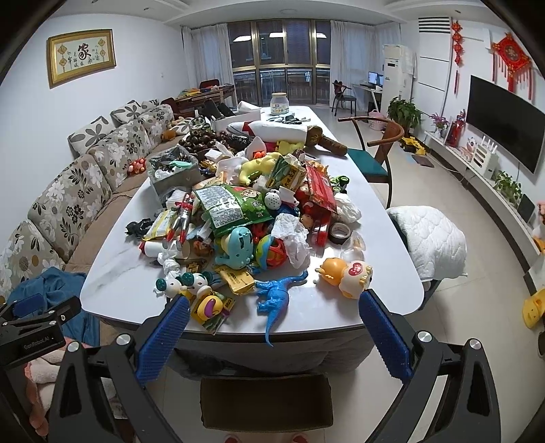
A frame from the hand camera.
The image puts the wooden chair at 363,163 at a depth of 124.2 cm.
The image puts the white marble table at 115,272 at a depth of 38.9 cm.
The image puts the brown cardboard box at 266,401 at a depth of 45.9 cm.
